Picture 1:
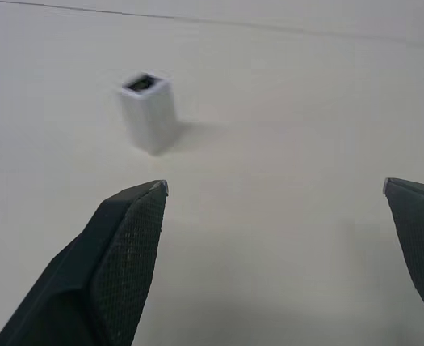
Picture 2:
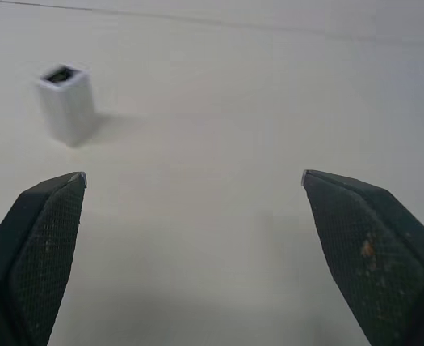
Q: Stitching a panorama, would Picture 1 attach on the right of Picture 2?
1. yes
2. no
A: 2
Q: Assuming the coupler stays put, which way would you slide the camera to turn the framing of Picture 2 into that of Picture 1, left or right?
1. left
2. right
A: 1
